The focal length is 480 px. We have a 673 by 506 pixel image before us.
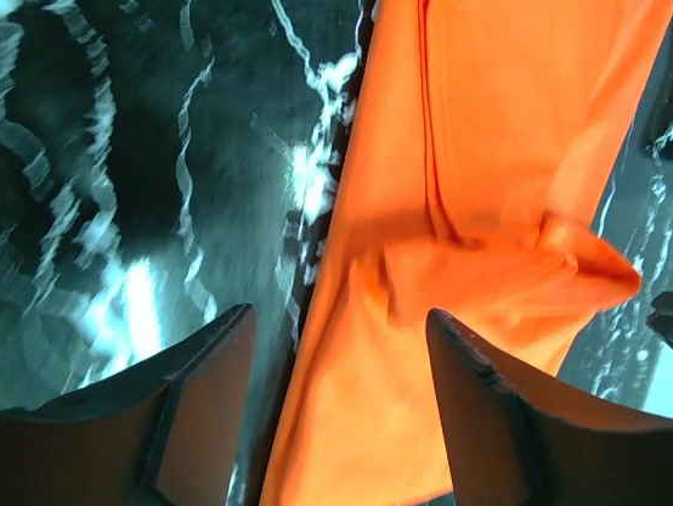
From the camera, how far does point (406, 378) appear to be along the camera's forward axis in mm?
244

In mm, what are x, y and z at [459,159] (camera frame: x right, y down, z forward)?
(61, -46, 232)

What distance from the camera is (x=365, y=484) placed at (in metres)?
0.252

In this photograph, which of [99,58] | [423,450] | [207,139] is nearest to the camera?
[99,58]

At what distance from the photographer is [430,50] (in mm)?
199

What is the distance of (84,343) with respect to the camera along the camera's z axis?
0.167 meters

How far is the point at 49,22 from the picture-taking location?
134 millimetres

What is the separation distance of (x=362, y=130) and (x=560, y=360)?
0.812ft

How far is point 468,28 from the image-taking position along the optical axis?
0.207m

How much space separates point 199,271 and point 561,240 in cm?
20.7

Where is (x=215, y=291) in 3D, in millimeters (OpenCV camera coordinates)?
(-48, 15, 190)

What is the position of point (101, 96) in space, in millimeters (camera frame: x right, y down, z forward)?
(-72, -48, 147)

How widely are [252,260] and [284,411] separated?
77mm

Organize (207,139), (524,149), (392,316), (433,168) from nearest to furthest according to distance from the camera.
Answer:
(207,139), (392,316), (433,168), (524,149)

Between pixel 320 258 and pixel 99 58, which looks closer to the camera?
pixel 99 58

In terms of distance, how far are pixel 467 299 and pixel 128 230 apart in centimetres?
14.3

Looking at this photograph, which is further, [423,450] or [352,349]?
[423,450]

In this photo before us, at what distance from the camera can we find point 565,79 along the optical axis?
24.5 centimetres

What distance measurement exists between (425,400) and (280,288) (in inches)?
4.44

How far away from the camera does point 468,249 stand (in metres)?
0.227

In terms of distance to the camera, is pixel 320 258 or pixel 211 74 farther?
pixel 320 258

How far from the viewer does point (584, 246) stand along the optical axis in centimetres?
28.9

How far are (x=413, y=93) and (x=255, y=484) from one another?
0.202m
